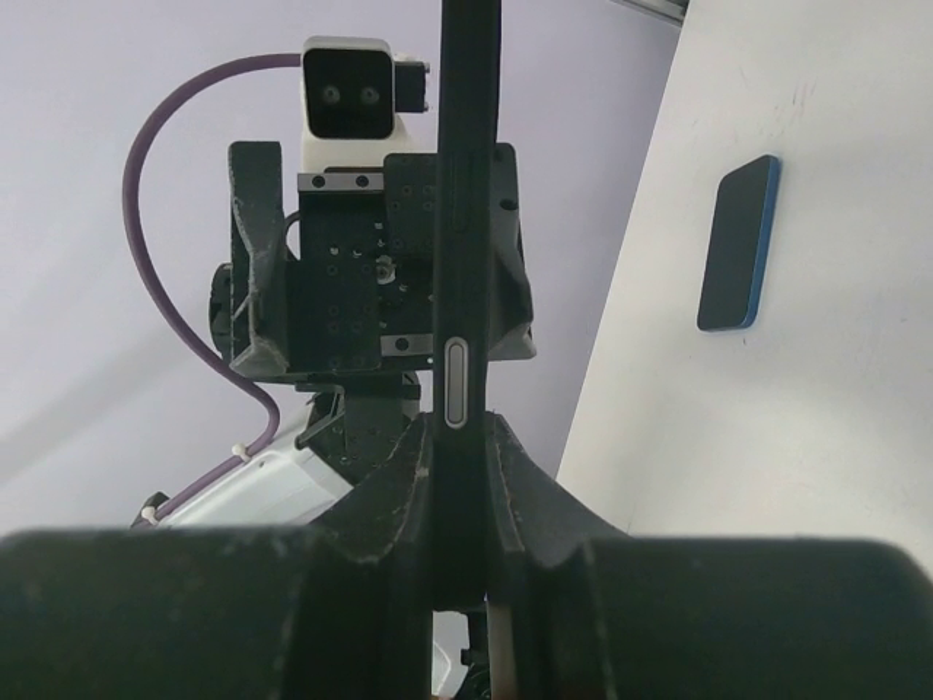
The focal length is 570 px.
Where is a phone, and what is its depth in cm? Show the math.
Pixel: (736, 255)
Opposite edges: (725, 328), (752, 161)
Apparent size = √((752 - 725)² + (328 - 161)²) = 169 px
True size ≈ 14.5 cm
Depth = focal length · true size / apparent size = 570 · 14.5 / 169 = 48.9 cm
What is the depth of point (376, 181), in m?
0.27
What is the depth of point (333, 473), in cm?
36.8
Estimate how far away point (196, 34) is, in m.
0.67
